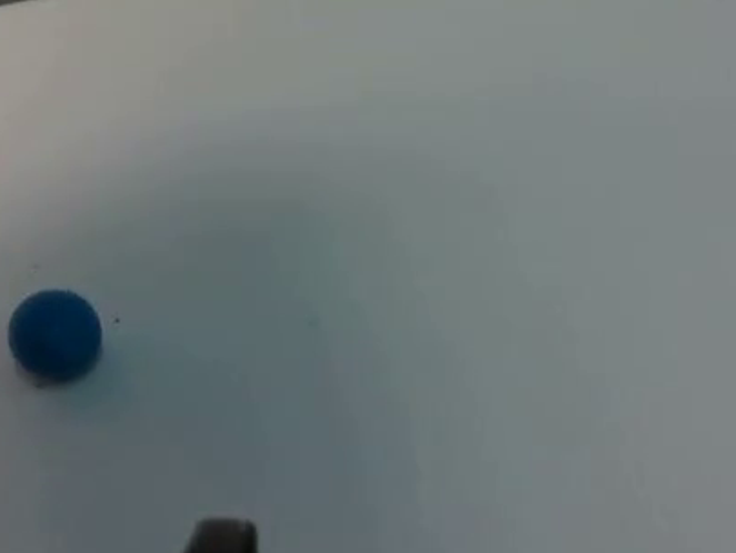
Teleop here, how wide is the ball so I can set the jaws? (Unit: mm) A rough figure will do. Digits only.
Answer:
41
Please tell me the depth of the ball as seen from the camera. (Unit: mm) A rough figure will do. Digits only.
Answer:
509
